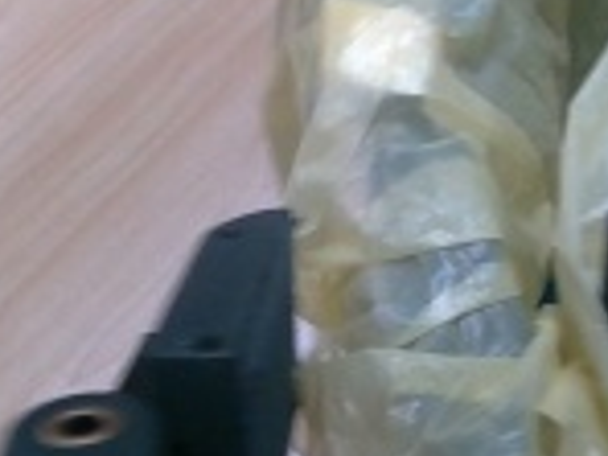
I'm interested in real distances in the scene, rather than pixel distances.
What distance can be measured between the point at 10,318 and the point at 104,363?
4.4cm

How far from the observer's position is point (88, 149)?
0.42 metres

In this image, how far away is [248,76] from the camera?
45.0cm

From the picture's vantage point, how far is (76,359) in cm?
37.3

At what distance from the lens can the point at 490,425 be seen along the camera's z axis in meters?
0.09

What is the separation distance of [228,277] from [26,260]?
1.042 ft

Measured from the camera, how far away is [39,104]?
0.43 metres

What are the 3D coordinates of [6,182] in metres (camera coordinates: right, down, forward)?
(-0.130, -0.019, 0.412)

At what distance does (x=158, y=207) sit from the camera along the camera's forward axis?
1.346 ft

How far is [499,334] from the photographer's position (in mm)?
96

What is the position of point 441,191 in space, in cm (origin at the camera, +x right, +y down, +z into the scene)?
(1.6, -0.4, 10.4)

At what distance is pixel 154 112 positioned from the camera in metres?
0.43

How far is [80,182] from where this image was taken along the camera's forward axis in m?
0.41

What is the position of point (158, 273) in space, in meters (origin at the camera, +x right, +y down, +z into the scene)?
(-0.062, 0.020, 0.394)
